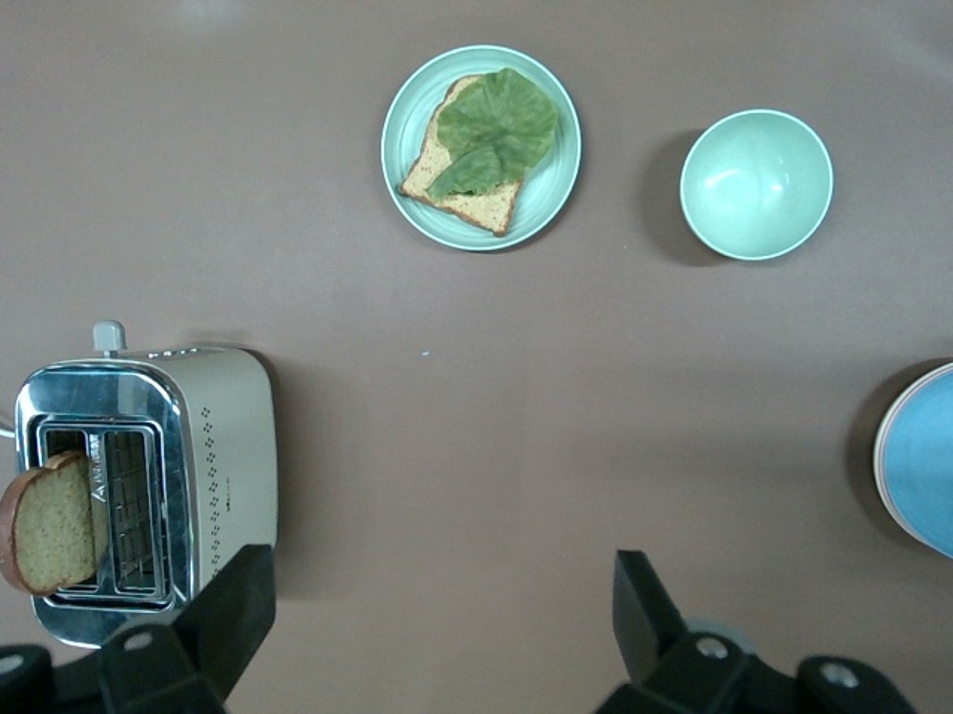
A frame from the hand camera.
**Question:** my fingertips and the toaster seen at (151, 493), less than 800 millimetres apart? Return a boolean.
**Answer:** True

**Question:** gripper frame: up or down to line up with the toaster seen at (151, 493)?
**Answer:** Down

